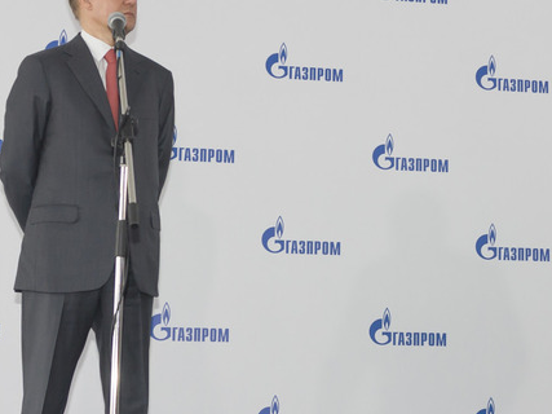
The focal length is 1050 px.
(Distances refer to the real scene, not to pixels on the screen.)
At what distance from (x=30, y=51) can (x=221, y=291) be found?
51.3 inches

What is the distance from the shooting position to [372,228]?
14.8ft

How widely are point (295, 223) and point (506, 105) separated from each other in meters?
1.08

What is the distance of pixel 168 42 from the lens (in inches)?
183

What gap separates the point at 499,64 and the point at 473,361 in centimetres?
133

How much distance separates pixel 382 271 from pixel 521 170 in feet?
2.53

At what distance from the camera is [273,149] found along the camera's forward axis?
4.58 metres

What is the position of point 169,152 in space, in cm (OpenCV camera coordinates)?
(-34, -18, 349)

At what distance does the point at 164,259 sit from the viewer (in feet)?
14.9

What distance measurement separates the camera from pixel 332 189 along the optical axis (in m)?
4.55

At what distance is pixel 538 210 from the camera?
4.55 metres

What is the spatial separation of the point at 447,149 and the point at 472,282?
60cm

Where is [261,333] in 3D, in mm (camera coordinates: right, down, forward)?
(-53, 530, 4486)

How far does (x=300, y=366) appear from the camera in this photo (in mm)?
4470

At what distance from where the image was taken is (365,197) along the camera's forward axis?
14.9 feet

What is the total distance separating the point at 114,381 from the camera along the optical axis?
2.66 m

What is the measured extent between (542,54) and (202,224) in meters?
1.69

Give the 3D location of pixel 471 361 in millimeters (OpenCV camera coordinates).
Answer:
(838, 667, 4464)
